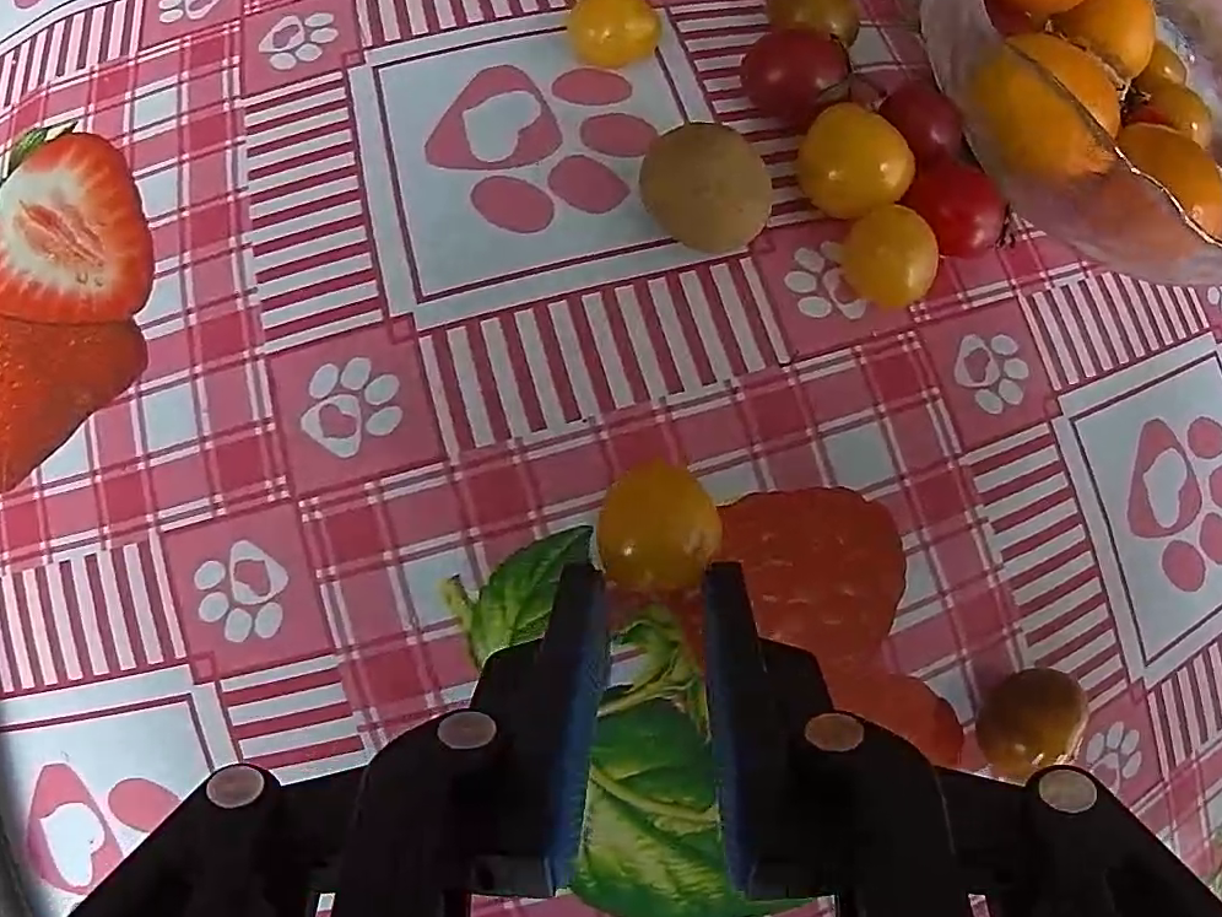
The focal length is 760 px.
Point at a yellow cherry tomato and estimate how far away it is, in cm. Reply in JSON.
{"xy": [657, 526], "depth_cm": 12.0}
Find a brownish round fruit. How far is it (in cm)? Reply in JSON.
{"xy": [706, 188], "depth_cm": 13.5}
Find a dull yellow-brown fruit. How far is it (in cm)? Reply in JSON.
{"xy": [1031, 716], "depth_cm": 11.7}
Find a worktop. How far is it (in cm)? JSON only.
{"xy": [254, 241], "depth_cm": 13.8}
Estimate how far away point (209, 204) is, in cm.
13.8
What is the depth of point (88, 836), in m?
0.10
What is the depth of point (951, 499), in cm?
14.4
